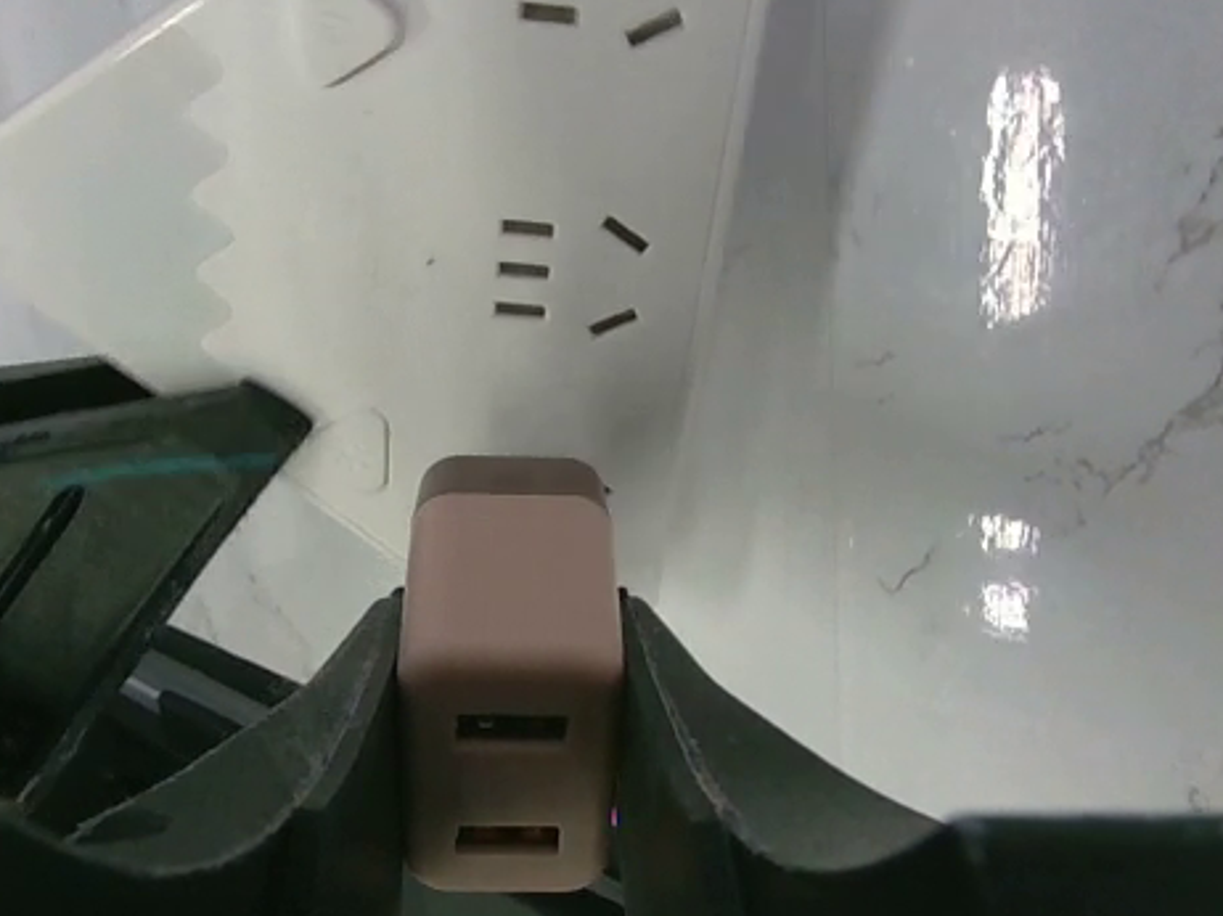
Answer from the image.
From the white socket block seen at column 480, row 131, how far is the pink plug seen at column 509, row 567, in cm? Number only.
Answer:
6
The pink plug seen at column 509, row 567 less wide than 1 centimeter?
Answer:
Nope
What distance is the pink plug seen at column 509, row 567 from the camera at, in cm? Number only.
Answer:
12
